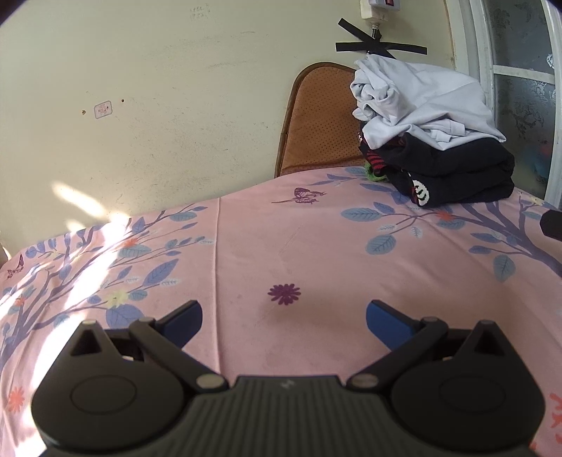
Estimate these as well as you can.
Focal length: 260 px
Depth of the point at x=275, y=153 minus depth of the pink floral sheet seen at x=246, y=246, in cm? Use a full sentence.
Behind the pink floral sheet seen at x=246, y=246, at a greater camera distance, sits the point at x=275, y=153, by 16.0 centimetres.
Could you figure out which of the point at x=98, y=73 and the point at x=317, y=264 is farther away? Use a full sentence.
Between the point at x=317, y=264 and the point at x=98, y=73, the one that lies farther from the camera is the point at x=98, y=73.
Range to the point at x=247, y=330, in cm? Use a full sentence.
The point at x=247, y=330 appears at a camera distance of 18.2 centimetres.
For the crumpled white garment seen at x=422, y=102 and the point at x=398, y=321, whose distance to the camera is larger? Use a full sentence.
Seen from the camera, of the crumpled white garment seen at x=422, y=102 and the point at x=398, y=321 the further one is the crumpled white garment seen at x=422, y=102.
